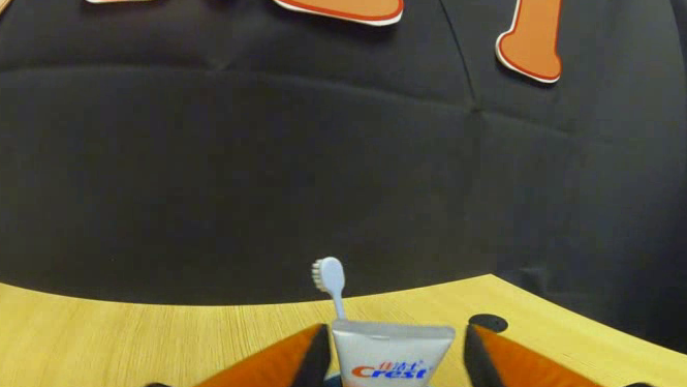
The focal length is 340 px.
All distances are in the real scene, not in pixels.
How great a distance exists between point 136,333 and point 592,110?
0.90m

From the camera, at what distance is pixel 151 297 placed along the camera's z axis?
0.36m

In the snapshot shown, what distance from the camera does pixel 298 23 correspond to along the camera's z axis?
324 mm

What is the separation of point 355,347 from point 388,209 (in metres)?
0.35

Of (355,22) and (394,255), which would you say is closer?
(355,22)

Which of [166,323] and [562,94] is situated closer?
[166,323]

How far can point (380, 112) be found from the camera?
0.40m

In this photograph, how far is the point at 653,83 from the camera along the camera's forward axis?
469 millimetres

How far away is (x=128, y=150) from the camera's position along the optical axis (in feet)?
0.99

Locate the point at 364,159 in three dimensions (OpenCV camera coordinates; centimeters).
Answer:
(2.5, -4.8, 41.2)

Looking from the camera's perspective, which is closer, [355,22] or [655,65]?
[355,22]

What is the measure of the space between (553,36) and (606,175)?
39.6 cm

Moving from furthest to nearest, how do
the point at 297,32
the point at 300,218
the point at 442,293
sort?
the point at 442,293
the point at 300,218
the point at 297,32

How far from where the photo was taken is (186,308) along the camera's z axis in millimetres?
402

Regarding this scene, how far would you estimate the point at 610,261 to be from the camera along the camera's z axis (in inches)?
23.45

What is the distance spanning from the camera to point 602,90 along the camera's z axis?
1.679 ft

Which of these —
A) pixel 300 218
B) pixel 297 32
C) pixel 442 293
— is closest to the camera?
pixel 297 32

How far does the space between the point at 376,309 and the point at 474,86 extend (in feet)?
1.30

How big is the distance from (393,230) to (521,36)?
15.84 inches

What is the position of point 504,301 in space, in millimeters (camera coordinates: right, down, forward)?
(263, 210, 480)

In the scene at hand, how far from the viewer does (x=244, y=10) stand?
0.980ft

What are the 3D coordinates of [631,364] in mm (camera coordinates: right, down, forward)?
(368, 272, 254)

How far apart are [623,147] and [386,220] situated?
2.005 feet
